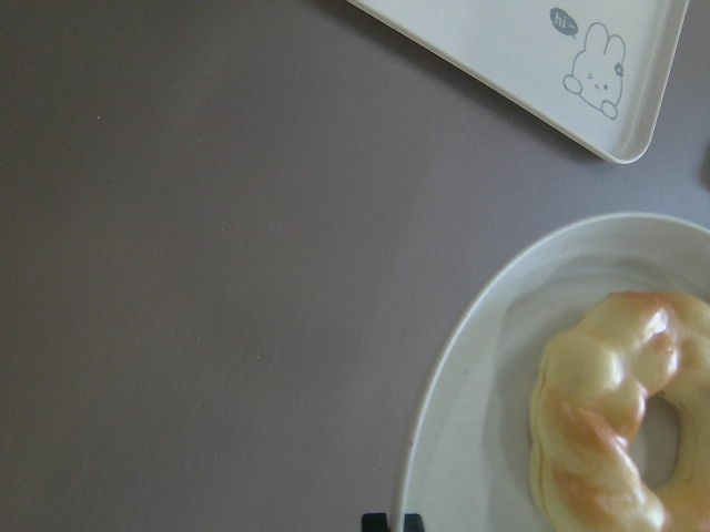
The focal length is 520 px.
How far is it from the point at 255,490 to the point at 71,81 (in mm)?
236

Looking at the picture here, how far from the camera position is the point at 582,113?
38.6 centimetres

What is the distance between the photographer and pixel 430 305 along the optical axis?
33.9cm

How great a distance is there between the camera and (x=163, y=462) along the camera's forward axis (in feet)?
0.895

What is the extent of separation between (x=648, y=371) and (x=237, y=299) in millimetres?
199

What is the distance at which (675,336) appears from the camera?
0.188m

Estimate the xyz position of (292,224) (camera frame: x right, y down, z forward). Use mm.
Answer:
(-36, -26, 298)

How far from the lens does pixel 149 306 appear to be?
26.7 centimetres

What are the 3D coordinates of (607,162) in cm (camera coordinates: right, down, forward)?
(19.6, -8.3, 40.1)

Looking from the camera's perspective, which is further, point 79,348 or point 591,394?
point 79,348

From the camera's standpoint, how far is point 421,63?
0.329 meters

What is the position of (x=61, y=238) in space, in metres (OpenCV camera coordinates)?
(-0.142, -0.015, 0.250)

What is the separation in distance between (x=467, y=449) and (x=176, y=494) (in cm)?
17.9

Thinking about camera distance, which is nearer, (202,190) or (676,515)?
(676,515)

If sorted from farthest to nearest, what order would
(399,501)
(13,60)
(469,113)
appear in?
(469,113) → (13,60) → (399,501)

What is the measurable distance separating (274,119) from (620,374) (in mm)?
216

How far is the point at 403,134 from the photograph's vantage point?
0.326 meters

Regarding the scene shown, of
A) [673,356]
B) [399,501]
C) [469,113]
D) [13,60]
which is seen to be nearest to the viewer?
[399,501]

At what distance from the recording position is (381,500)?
329 millimetres

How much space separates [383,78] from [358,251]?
108 mm

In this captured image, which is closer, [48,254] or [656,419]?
[656,419]

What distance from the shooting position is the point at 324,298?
308mm

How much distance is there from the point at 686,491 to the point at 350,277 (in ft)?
0.633
